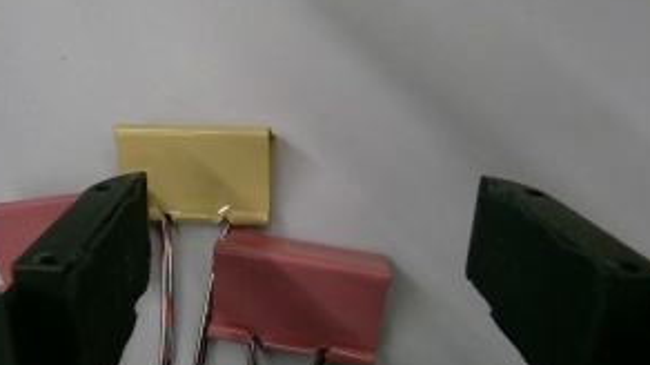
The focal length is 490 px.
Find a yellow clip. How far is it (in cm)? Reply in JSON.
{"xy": [205, 163], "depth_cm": 12.9}
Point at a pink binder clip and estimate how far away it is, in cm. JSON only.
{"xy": [12, 223], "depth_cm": 12.3}
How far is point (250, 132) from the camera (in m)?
0.126
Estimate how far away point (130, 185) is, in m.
0.091
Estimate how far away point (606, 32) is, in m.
0.142
